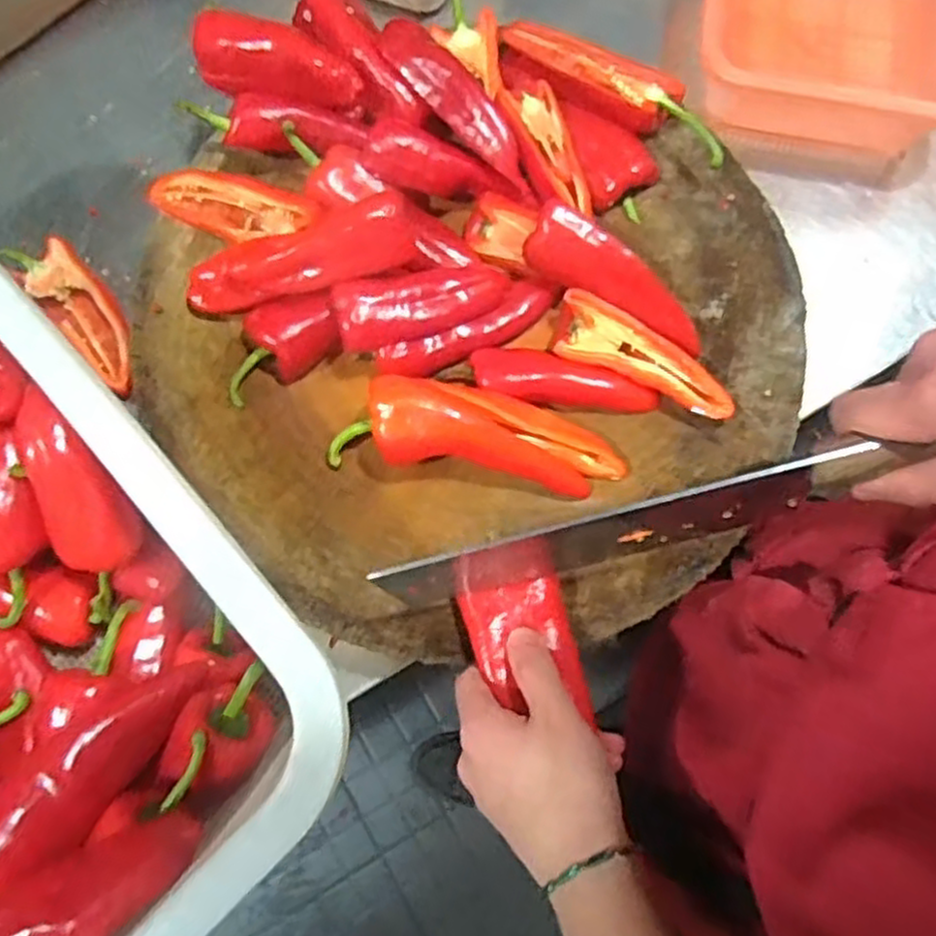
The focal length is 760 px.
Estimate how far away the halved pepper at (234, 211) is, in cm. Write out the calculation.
Opposite edges: (156, 179), (305, 228)
Actual size ≈ 9.8 cm
Size in the image = sqrt((305 - 156)^2 + (228 - 179)^2) = 157 px
Distance = focal length * actual size / size in the image = 760 * 9.8 / 157 = 47.4 cm
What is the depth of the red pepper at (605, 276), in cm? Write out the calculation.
Opposite edges: (524, 246), (699, 338)
Actual size ≈ 12.2 cm
Size in the image = sqrt((699 - 524)^2 + (338 - 246)^2) = 198 px
Distance = focal length * actual size / size in the image = 760 * 12.2 / 198 = 46.8 cm
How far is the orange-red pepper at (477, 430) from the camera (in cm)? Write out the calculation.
Opposite edges: (335, 436), (627, 474)
Actual size ≈ 17.4 cm
Size in the image = sqrt((627 - 335)^2 + (474 - 436)^2) = 294 px
Distance = focal length * actual size / size in the image = 760 * 17.4 / 294 = 45.0 cm
